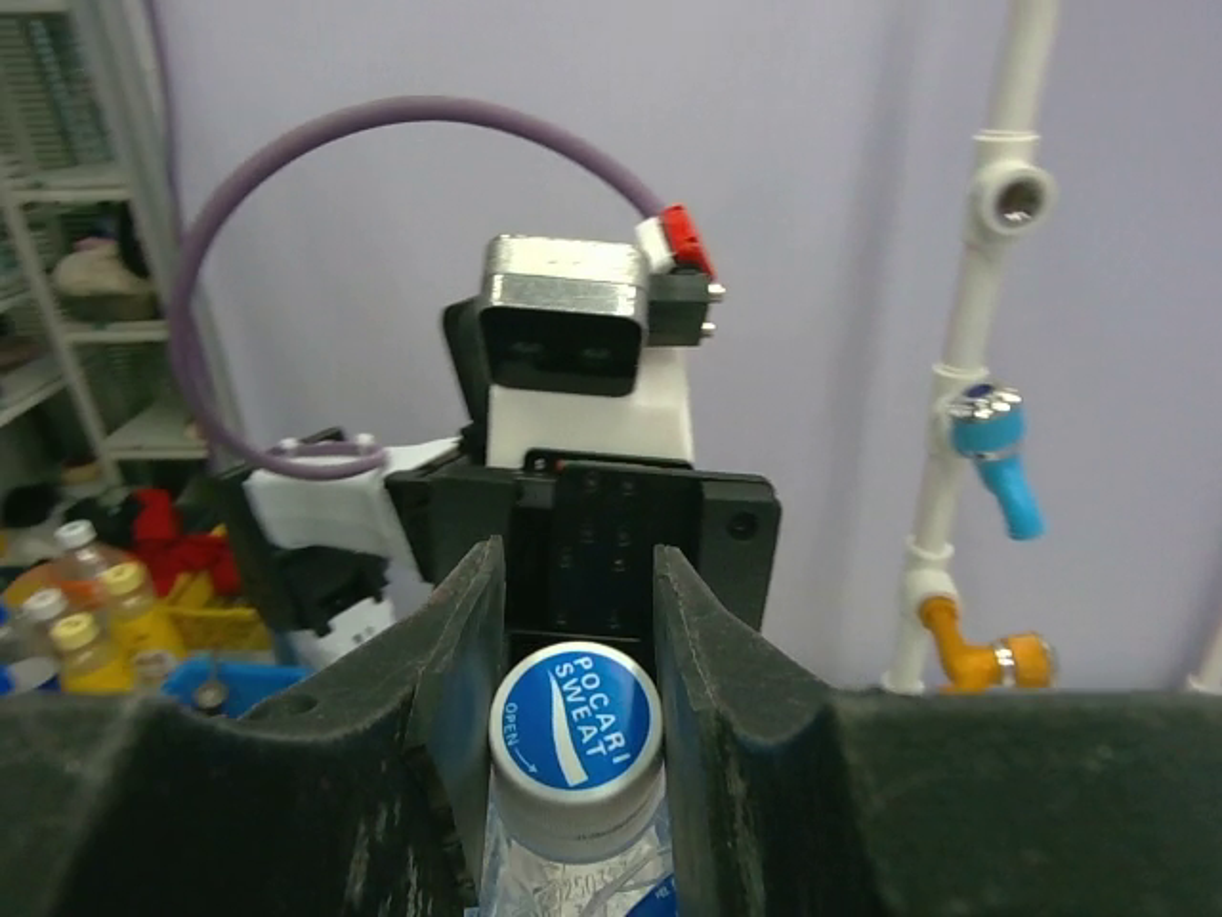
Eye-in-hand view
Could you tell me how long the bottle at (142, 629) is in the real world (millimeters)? approx. 128 millimeters
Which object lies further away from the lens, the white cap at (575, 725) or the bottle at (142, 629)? the bottle
